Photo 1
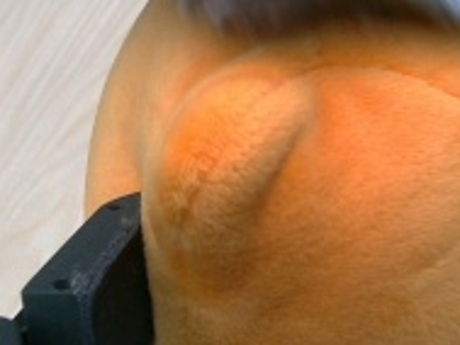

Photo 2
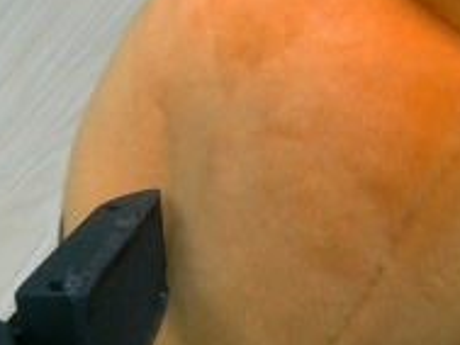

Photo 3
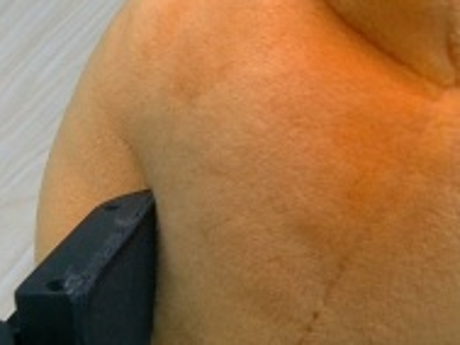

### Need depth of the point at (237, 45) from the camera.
77 millimeters

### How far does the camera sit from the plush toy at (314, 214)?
72 millimeters

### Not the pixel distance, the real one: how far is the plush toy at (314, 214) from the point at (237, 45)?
27 millimeters

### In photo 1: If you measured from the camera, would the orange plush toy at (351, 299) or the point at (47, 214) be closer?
The orange plush toy at (351, 299)

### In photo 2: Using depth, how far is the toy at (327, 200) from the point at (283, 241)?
9 millimeters

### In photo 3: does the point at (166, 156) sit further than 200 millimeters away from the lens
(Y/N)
N

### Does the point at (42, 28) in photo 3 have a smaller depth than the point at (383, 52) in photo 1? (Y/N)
N

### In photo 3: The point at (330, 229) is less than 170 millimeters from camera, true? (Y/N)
Y

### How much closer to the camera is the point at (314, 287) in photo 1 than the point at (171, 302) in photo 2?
21 millimeters

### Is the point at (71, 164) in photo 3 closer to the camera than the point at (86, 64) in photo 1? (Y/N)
Y

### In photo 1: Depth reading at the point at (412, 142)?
66 millimeters

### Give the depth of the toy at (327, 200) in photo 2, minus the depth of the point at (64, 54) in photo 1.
-250 millimeters

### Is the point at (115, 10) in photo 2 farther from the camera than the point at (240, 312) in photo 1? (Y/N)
Y

